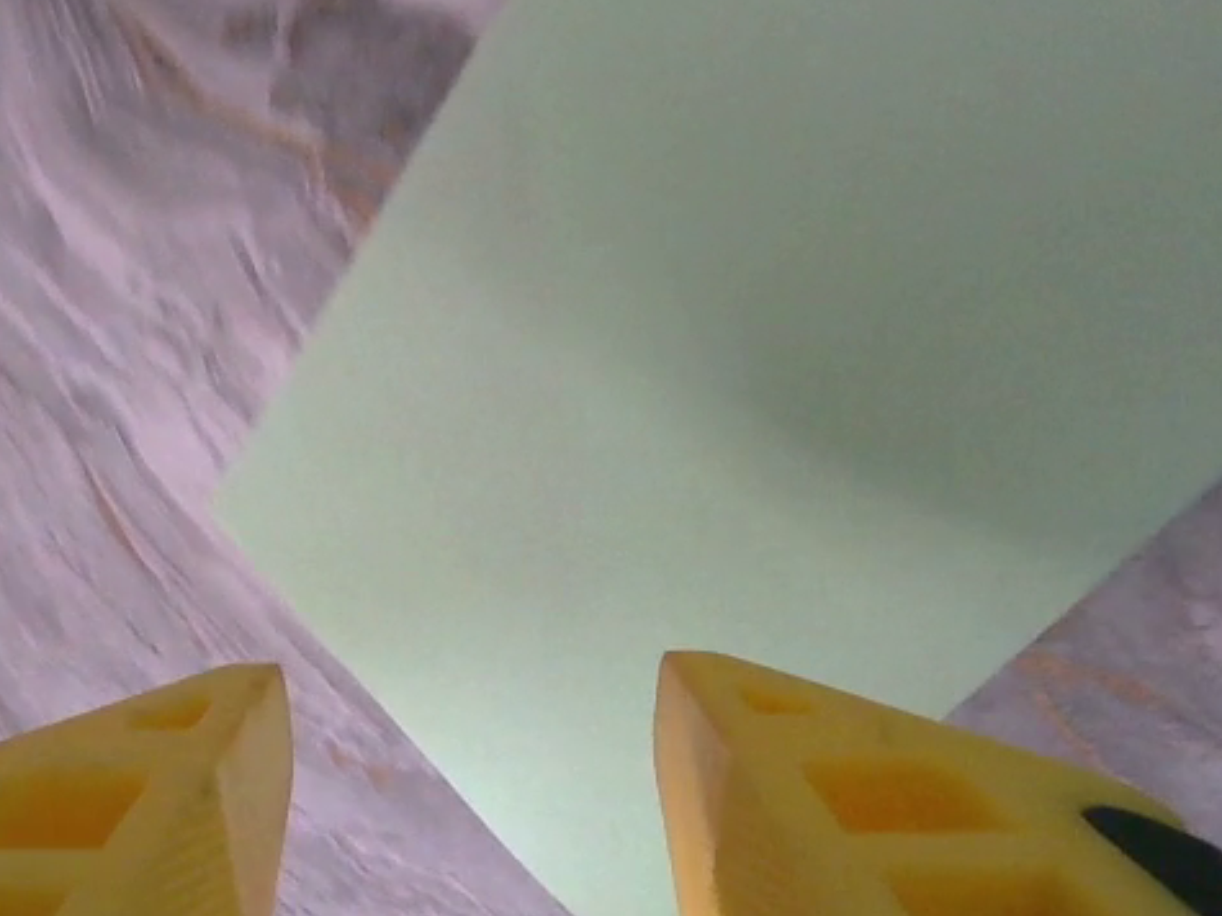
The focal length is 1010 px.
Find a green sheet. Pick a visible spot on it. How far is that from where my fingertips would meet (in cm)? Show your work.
Where the fingertips would meet: pixel (475, 705), depth ≈ 9.3 cm
Green sheet: pixel (811, 297), depth ≈ 12.5 cm
Ahead = object depth - fingertip depth = 12.5 - 9.3 = 3.2 cm
Right of the fingertips ≈ 4.2 cm
Down from the fingertips ≈ -3.9 cm
Distance = sqrt(ahead^2 + right^2 + down^2) = sqrt(3.2^2 + 4.2^2 + (-3.9)^2) = 6.6 cm
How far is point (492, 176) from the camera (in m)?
0.139
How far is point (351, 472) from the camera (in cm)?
15.8
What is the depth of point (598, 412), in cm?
13.9
